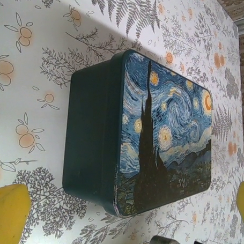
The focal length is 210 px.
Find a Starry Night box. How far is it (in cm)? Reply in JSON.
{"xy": [165, 131], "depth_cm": 19.4}
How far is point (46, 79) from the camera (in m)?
0.19
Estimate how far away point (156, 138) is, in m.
0.18
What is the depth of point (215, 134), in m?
0.49
